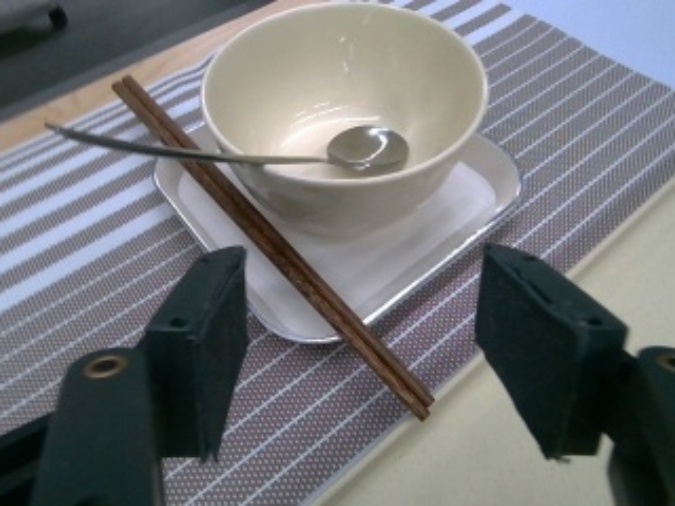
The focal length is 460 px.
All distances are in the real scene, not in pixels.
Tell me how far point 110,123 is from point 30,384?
0.570 ft

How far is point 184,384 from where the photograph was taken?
2.87 inches

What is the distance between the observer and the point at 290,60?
8.97 inches

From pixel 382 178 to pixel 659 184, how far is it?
0.177 meters

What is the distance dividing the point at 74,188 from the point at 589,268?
27.0 centimetres

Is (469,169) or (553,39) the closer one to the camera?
(469,169)

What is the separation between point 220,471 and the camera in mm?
171

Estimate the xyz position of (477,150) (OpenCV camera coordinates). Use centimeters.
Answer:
(7.4, -5.4, 24.5)

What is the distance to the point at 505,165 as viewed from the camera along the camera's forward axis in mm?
235

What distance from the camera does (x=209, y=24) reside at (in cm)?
145.7

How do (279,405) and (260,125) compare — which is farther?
(260,125)

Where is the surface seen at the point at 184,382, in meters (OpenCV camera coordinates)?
(-0.025, 0.021, 0.073)

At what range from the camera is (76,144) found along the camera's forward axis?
0.274 metres

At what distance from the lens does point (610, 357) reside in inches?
2.68

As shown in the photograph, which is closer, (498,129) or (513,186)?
(513,186)

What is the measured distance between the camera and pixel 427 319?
0.673 feet

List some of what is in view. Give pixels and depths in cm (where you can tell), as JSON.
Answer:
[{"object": "chopsticks", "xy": [292, 262], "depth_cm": 19.5}, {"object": "small square plate", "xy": [439, 224], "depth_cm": 23.1}, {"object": "cream bowl", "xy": [344, 95], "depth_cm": 24.7}, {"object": "metal spoon", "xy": [292, 159]}]

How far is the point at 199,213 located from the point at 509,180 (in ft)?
0.524
